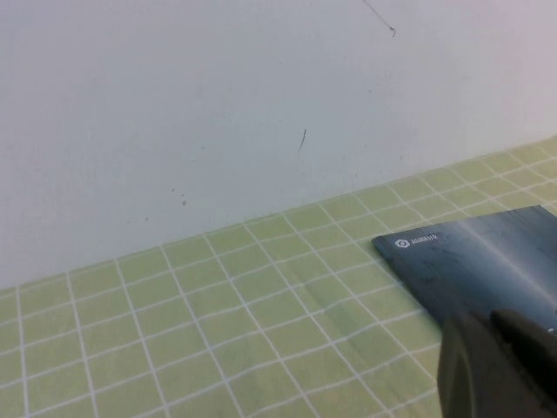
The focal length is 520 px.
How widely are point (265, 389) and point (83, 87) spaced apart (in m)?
0.330

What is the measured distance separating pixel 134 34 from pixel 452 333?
0.475 meters

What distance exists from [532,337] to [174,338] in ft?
1.461

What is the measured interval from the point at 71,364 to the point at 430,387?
1.044 ft

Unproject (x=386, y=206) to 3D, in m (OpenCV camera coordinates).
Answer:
(0.149, -0.012, 0.704)

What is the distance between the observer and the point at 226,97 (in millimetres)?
579

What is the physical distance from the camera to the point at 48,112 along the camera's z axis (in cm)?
50.9

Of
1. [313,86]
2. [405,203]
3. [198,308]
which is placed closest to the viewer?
[198,308]

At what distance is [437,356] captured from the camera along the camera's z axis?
471 mm

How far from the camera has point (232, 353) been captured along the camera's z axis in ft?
1.590

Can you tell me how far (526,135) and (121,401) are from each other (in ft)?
2.281

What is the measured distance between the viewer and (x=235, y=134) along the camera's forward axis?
0.607 metres

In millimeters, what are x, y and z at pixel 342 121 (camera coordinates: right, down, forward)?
(84, -119, 661)

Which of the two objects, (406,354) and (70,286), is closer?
(406,354)

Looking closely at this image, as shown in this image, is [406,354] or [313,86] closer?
[406,354]

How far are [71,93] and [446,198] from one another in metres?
0.484

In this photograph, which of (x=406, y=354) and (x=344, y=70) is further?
(x=344, y=70)

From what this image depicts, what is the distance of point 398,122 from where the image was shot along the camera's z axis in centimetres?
69.8

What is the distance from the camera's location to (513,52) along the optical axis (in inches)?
28.29

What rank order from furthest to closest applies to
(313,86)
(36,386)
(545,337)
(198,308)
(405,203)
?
1. (405,203)
2. (313,86)
3. (198,308)
4. (36,386)
5. (545,337)

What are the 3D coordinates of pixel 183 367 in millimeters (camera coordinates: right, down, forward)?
(-83, 136, 473)

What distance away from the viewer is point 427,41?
2.126 feet

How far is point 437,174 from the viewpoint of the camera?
2.551 feet
